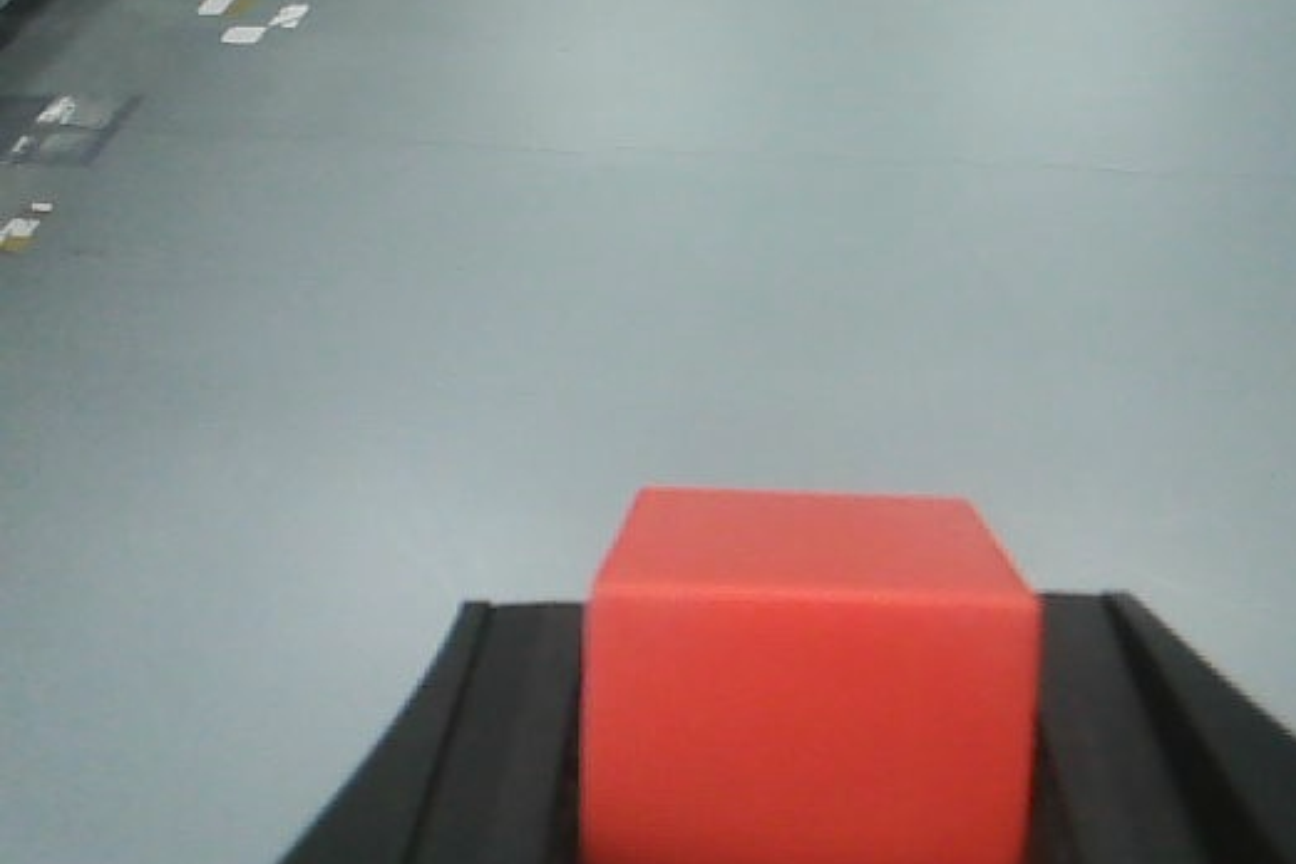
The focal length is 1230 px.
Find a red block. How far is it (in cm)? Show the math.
Position in the image: (813, 664)
Edges: (582, 737), (1031, 737)
Apparent span = 1031 − 582 = 449 px
True span ≈ 3.2 cm
Distance from the camera = focal length × true span / apparent span = 1230 × 3.2 / 449 = 8.8 cm
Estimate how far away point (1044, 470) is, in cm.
125.4
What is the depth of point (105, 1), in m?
2.124
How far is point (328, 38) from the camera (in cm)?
196.1
